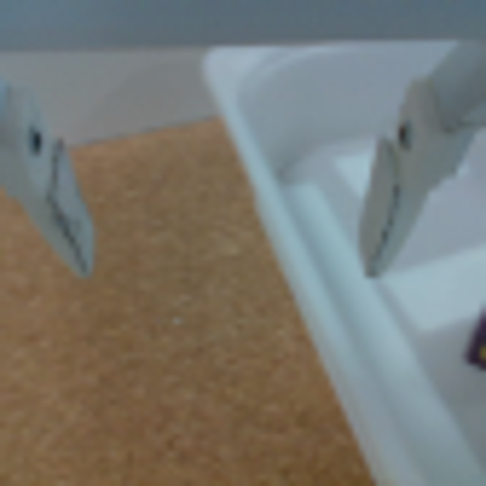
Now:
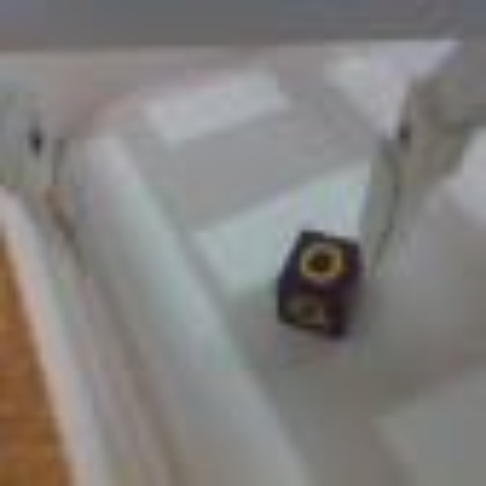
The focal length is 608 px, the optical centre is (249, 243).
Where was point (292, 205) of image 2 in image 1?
[474, 265]
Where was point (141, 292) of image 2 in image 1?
[345, 321]
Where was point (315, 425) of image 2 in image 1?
out of view
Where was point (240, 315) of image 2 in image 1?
[430, 354]
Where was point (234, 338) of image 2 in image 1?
[426, 373]
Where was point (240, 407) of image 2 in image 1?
[434, 432]
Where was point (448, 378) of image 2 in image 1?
out of view
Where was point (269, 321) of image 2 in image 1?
[456, 363]
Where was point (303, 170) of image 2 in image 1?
[483, 235]
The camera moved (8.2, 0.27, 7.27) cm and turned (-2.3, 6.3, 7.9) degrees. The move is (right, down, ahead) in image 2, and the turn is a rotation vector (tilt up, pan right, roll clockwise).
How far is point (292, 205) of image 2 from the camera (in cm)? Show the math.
Match in image 1: (474, 265)
Lens distortion: small
Without the rotation = (474, 265) rotated by (2.3, -6.3, -7.9) degrees = (400, 215)
Shift in x = 400 - 292 = 108 px
Pixels from centre = 400 - 249 = 151 px
Depth = (focal length * move right - pixels from centre * move ahead) / shift = (608 * 8.2 - 151 * 7.27) / 108 = (4985.6 - 1097.77) / 108 = 3887.83 / 108 = 36.0 cm
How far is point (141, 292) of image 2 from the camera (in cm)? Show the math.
Match in image 1: (345, 321)
Lens distortion: small
Without the rotation = (345, 321) rotated by (2.3, -6.3, -7.9) degrees = (285, 286)
Shift in x = 285 - 141 = 144 px
Pixels from centre = 285 - 249 = 36 px
Depth = (focal length * move right - pixels from centre * move ahead) / shift = (608 * 8.2 - 36 * 7.27) / 144 = (4985.6 - 261.72) / 144 = 4723.88 / 144 = 32.8 cm
